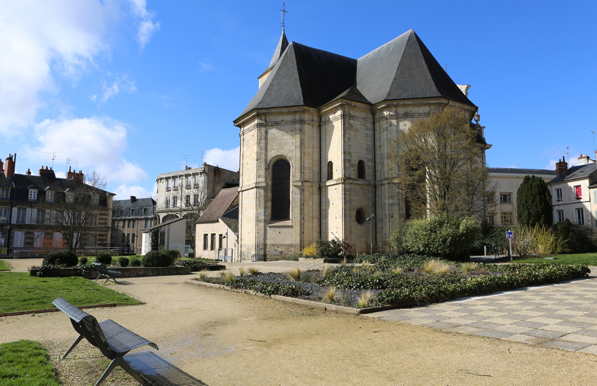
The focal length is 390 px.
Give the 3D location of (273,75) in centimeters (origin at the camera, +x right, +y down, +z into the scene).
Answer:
(-184, -859, 2842)

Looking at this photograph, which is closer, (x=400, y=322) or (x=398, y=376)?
(x=398, y=376)

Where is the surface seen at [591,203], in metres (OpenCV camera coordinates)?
(26.52, 0.93, 35.34)

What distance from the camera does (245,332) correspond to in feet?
20.2

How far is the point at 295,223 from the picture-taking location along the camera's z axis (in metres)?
25.3

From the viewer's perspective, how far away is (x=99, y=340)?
363cm

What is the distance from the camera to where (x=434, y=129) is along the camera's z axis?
2105 cm

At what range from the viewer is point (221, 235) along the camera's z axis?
1303 inches

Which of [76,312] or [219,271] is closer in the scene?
[76,312]

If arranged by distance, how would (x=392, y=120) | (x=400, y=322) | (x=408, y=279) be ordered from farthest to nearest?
(x=392, y=120) → (x=408, y=279) → (x=400, y=322)

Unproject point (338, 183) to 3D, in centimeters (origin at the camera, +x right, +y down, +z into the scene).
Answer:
(253, -57, 2459)

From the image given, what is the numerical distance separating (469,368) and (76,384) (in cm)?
403

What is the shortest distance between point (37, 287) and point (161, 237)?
26.1 m

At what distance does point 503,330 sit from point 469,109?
2263cm

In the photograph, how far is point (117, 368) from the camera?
14.4 feet

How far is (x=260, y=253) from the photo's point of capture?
25.5 m

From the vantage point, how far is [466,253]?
59.7 feet

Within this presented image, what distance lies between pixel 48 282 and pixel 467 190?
64.0 ft

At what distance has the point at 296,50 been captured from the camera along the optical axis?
96.3 feet

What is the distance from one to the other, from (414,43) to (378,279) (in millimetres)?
21595

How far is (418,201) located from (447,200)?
1487 millimetres

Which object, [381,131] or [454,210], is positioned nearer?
[454,210]

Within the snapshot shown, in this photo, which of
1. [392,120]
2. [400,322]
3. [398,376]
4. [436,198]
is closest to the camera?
[398,376]
